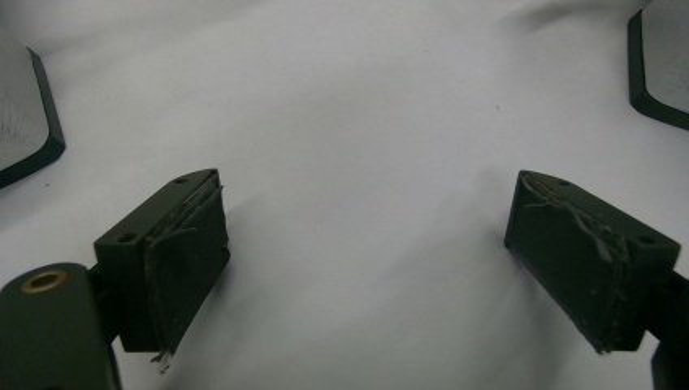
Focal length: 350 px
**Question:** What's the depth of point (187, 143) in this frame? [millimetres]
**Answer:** 115

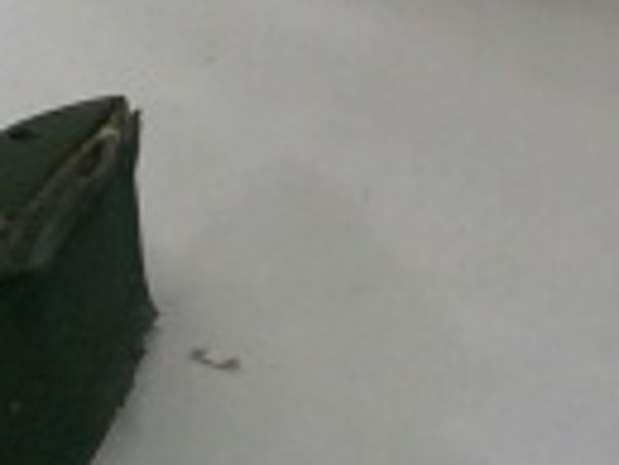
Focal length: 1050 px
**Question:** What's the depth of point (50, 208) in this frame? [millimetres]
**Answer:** 77

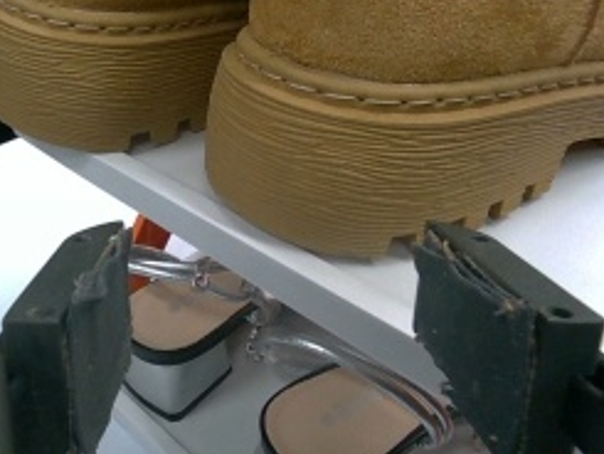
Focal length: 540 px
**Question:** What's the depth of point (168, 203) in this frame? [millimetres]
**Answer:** 163

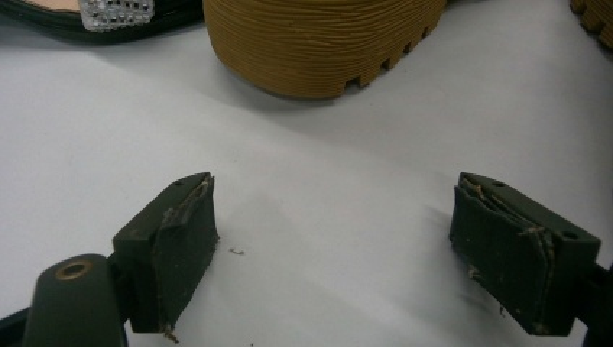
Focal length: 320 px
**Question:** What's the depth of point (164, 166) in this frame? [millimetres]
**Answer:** 121

